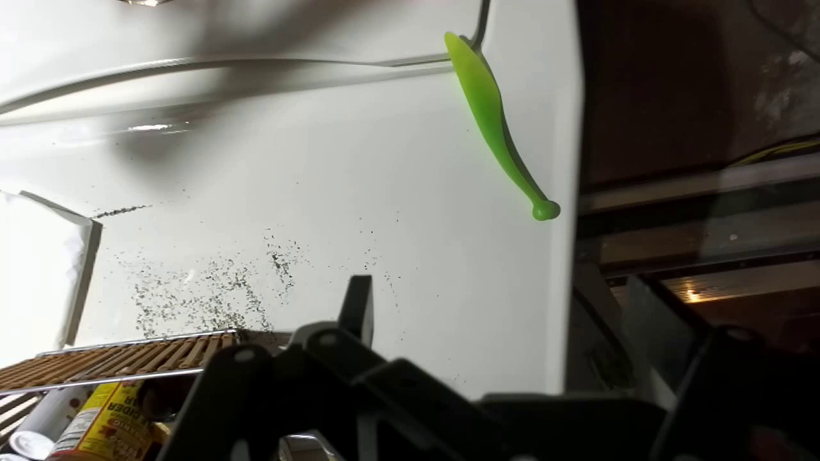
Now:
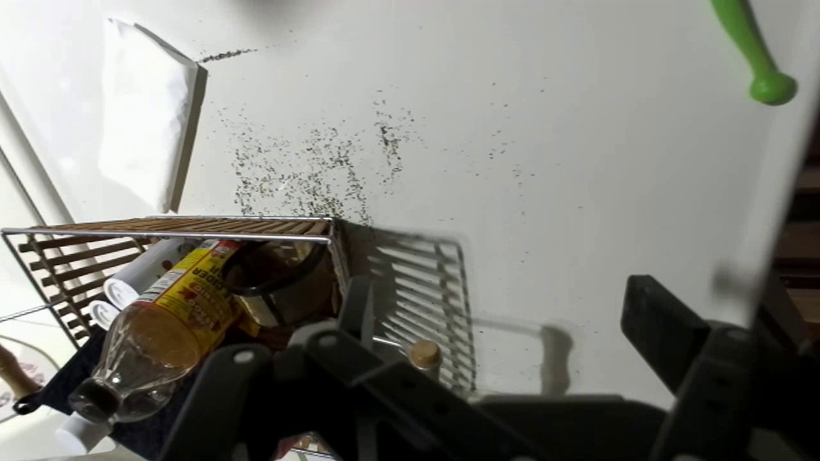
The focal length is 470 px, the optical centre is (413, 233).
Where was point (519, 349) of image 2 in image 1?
hidden
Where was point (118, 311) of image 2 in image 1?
[28, 459]
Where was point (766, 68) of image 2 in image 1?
[538, 198]
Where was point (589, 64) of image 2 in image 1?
[426, 201]
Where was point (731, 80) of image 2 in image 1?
[519, 205]
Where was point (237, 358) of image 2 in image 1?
on the gripper
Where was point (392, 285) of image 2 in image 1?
hidden
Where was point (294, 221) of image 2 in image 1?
[201, 339]
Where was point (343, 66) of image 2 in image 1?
[233, 213]
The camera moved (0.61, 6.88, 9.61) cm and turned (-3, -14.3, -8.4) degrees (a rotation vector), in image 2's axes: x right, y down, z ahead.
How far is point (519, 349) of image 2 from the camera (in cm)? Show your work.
Match in image 1: hidden, so can't triangulate
Estimated depth ≈ 44.4 cm
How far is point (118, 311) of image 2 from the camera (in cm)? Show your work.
Match in image 1: (28, 459)
Lens distortion: small
Corrected for the turn = (28, 459) rotated by (3, 14.3, 8.4) degrees = (177, 358)
Parallax in x = 177 - 118 = 59 px
Pixels from centre = 177 - 413 = -236 px
Depth = (focal length × move right - pixels from centre × move ahead) / parallax = (470 × 0.61 - (-236) × 9.61) / 59 = (286.7 - (-2267.96)) / 59 = 2554.66 / 59 = 43.3 cm
